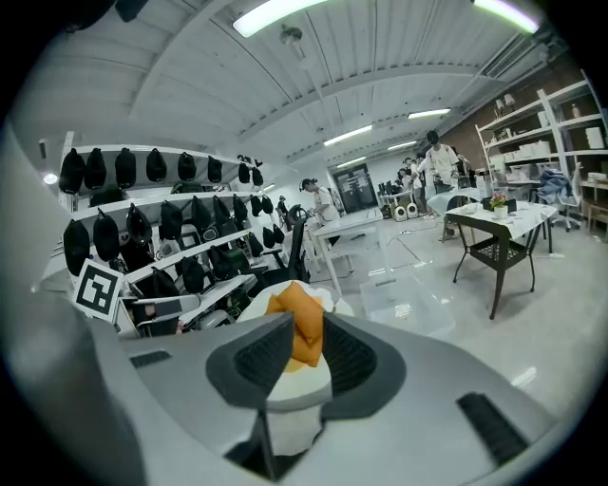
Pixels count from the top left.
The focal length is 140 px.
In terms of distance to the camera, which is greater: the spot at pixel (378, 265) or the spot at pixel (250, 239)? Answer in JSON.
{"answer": "spot at pixel (378, 265)"}
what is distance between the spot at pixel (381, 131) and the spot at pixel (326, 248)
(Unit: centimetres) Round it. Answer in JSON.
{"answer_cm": 477}
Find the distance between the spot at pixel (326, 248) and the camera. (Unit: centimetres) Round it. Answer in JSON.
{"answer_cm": 131}
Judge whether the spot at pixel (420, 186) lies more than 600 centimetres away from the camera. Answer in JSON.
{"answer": false}
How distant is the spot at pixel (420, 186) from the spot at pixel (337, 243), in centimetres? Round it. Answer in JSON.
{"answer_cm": 367}
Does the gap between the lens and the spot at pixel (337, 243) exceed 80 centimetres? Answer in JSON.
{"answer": true}
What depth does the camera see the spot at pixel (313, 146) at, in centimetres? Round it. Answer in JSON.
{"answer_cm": 379}
